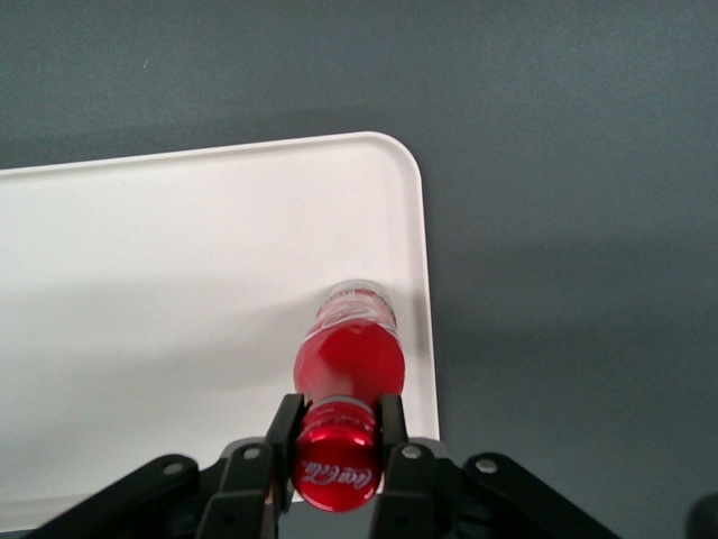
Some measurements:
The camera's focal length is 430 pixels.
Depth reading at the spot at pixel <339, 236>, in millimetres? roughly 299 mm
Where in the image do you see the large flat pale pinkish-beige tray, and how far from the camera (in millimetres)? (Use N/A if it's out of view.) <168, 292>, 304 mm
Measure the spot at pixel <113, 318> to the red cap at <338, 458>, straight line. Give it in millimetres. (Use N/A if it's out of view.) roughly 249 mm
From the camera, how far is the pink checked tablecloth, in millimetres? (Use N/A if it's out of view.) N/A
